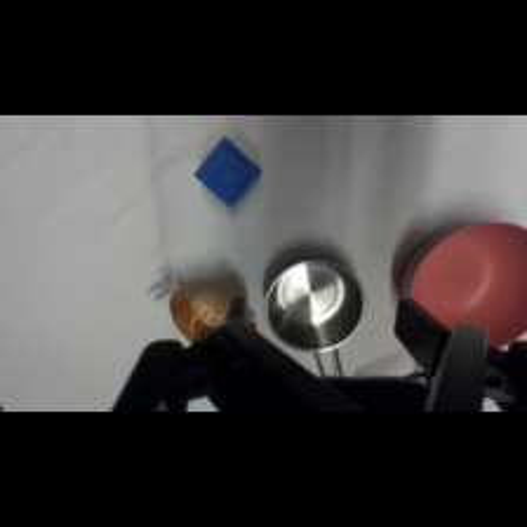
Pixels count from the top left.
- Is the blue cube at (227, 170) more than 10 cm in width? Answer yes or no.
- no
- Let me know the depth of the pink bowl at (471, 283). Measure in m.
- 0.402 m
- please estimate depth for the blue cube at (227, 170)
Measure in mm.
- 326 mm
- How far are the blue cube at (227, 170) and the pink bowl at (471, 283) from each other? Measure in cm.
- 36.9 cm
